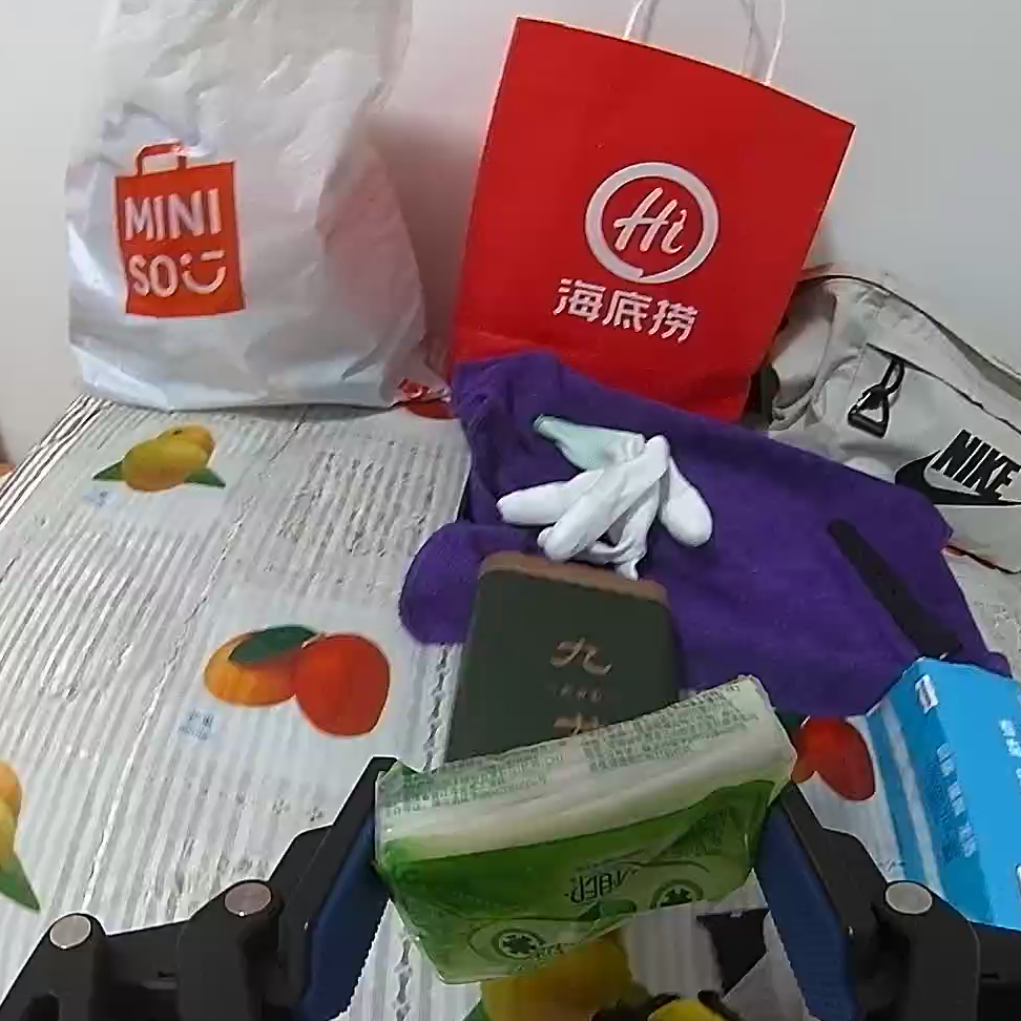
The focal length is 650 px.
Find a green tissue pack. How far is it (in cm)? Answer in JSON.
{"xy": [508, 859], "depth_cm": 9.3}
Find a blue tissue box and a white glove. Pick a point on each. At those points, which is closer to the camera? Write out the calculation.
Blue tissue box: at (981, 812), depth ≈ 23.3 cm
White glove: at (601, 514), depth ≈ 31.8 cm
Compare the depths: 23.3 < 31.8
Closer to the camera: blue tissue box
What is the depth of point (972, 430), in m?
0.43
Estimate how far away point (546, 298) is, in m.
0.40
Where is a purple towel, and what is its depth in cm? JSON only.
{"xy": [771, 603], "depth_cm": 36.3}
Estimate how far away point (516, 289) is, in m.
0.39
